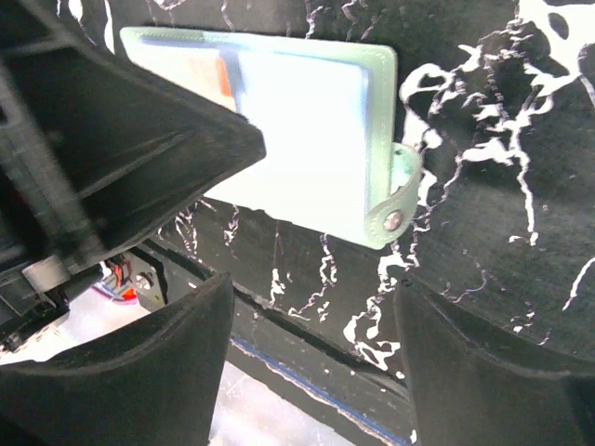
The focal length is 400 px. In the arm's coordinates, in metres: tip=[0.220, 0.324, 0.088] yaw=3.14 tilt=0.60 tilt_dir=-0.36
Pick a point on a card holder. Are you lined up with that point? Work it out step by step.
Card holder: pixel (310, 88)
Going straight down, the gripper lands at: (386, 194)
Error right in the picture ~ -0.041 m
Error up in the picture ~ 0.044 m
Picture right, in the arm's axes = (cos(yaw), sin(yaw)) = (cos(3.14), sin(3.14)) = (-1.000, 0.002)
Picture up, in the arm's axes = (-sin(yaw), cos(yaw)) = (-0.002, -1.000)
Move = error right * picture right + error up * picture up = -0.041 * (-1.000, 0.002) + 0.044 * (-0.002, -1.000) = (0.041, -0.044) m
Target = tip + move = (0.220, 0.324) + (0.041, -0.044) = (0.261, 0.280) m
Distance to move = sqrt(0.041**2 + (-0.044)**2) = 0.060 m
Lined up (within 0.02 m)? 0.060 >= 0.02, so no
